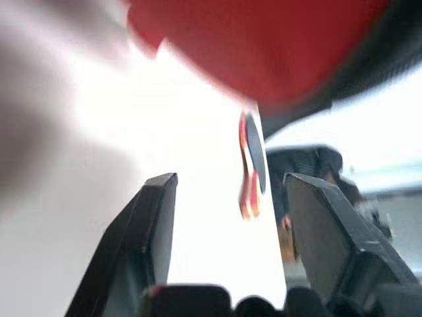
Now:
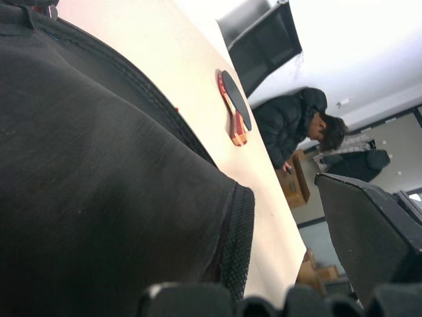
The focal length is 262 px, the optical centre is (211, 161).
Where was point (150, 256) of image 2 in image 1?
out of view
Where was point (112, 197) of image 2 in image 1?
out of view
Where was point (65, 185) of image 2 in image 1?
out of view
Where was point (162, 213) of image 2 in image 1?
out of view
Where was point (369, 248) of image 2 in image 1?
on the gripper
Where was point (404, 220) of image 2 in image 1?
on the gripper
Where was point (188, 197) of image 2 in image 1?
out of view
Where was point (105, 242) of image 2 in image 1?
out of view
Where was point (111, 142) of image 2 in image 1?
out of view
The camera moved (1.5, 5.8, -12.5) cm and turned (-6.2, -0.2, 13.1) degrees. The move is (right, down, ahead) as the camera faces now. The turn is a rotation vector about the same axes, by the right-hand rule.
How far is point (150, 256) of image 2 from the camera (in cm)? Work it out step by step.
Same point in image 1: out of view, so can't triangulate
Estimated depth ≈ 9.5 cm
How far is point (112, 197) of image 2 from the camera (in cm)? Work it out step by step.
Same point in image 1: out of view, so can't triangulate
Estimated depth ≈ 9.9 cm
